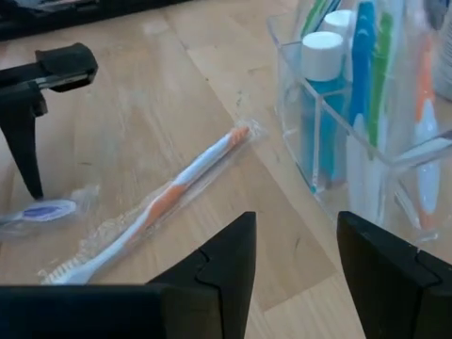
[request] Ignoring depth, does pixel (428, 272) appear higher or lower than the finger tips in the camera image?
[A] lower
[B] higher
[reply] A
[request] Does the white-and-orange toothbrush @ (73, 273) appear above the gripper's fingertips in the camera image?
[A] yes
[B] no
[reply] B
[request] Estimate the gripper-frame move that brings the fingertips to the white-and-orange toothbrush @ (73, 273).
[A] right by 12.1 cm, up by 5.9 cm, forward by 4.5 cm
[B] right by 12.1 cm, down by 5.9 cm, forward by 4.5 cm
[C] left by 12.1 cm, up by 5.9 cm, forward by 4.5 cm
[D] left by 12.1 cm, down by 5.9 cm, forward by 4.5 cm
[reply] D
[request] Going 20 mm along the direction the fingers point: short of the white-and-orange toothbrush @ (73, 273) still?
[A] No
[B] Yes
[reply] B
